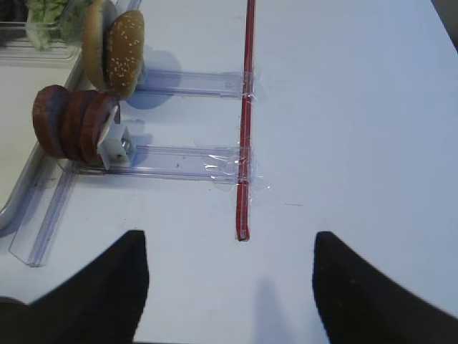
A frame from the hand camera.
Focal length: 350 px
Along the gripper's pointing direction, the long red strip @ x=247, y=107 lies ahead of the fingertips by 286 mm.
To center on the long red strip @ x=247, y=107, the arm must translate right.
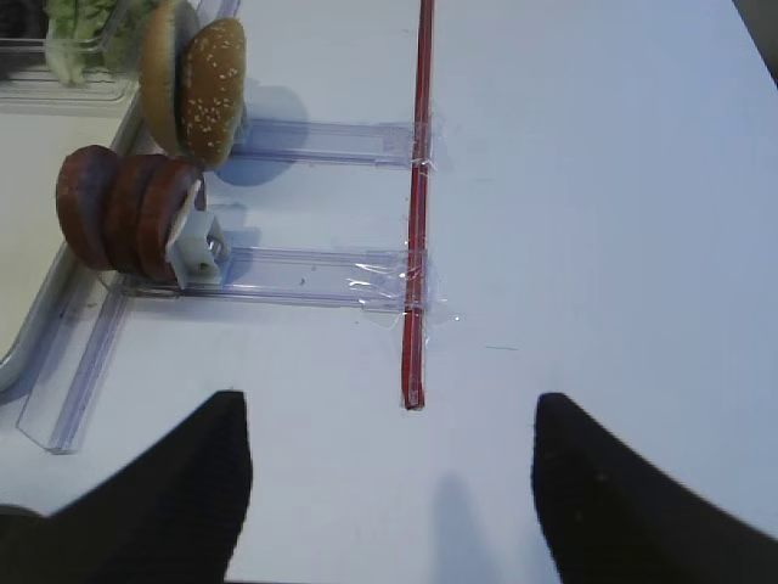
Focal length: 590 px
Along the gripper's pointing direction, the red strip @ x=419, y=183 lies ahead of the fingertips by 287 mm.
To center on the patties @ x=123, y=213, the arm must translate left.
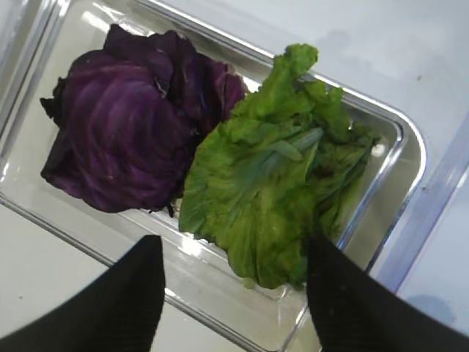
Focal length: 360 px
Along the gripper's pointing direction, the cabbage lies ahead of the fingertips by 91 mm.
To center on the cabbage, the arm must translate left.
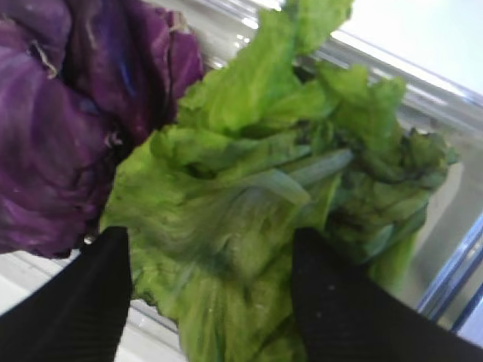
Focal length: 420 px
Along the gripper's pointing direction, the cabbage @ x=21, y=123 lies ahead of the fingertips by 18 mm.
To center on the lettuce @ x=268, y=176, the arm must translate right.
